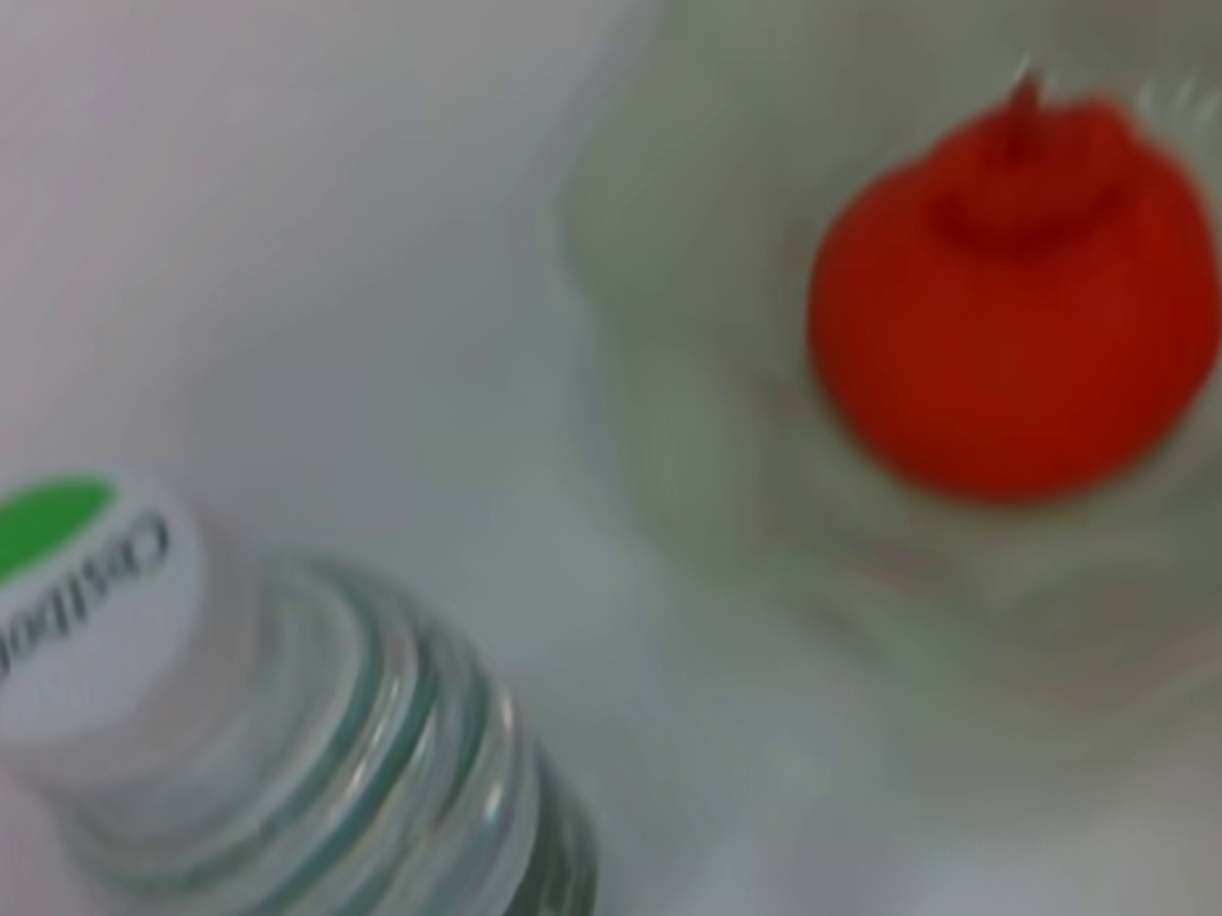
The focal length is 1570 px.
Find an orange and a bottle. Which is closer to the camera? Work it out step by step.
Orange: pixel (1018, 323), depth ≈ 31.0 cm
Bottle: pixel (268, 808), depth ≈ 19.2 cm
Compare the depths: 19.2 < 31.0
Closer to the camera: bottle
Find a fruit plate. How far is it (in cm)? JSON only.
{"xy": [683, 470], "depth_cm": 30.8}
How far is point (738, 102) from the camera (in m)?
0.350
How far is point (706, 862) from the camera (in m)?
0.321
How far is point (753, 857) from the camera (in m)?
0.321
